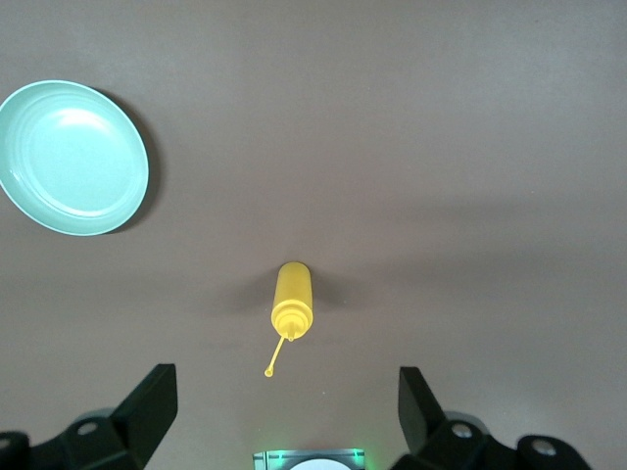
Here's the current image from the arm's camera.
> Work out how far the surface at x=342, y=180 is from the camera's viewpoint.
52.6 centimetres, roughly.
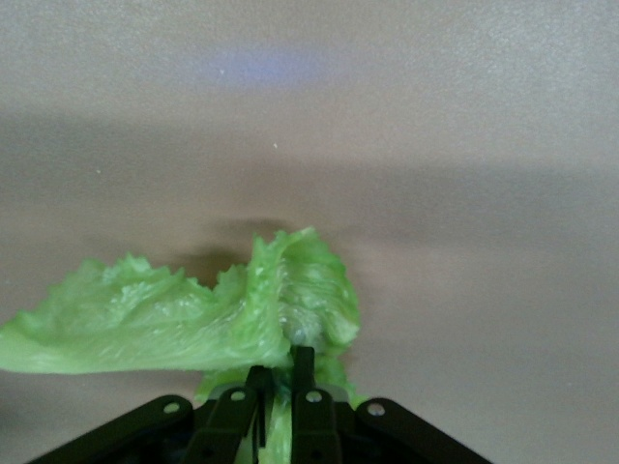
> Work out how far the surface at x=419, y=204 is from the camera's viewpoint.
14.3 centimetres, roughly.
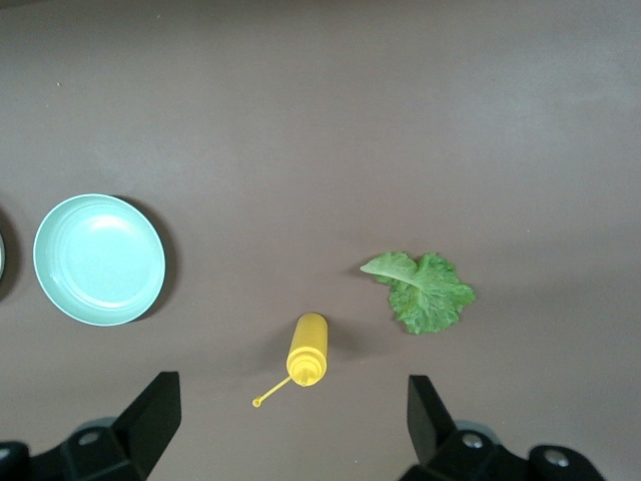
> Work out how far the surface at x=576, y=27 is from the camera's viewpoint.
52.0 centimetres, roughly.
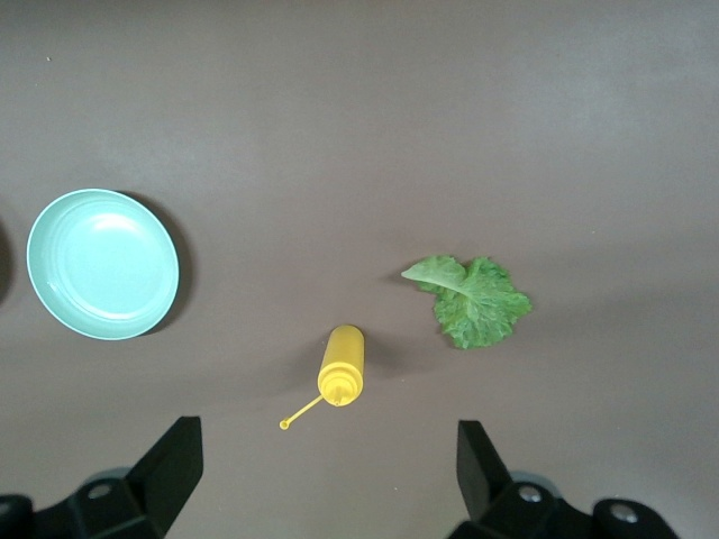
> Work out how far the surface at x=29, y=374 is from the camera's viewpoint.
61.7 centimetres, roughly.
